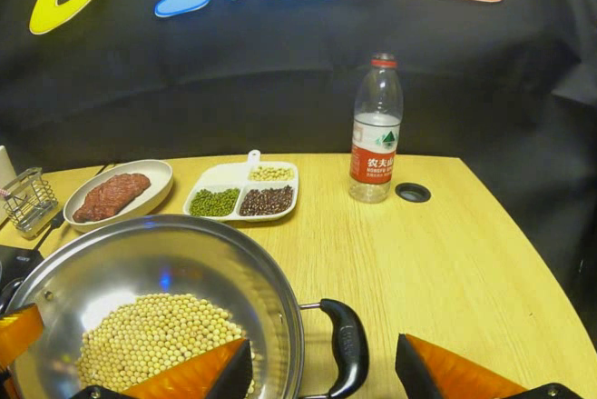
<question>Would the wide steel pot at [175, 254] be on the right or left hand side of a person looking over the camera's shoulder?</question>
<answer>left</answer>
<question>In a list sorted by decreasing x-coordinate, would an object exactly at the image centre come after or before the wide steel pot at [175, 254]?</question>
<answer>before</answer>
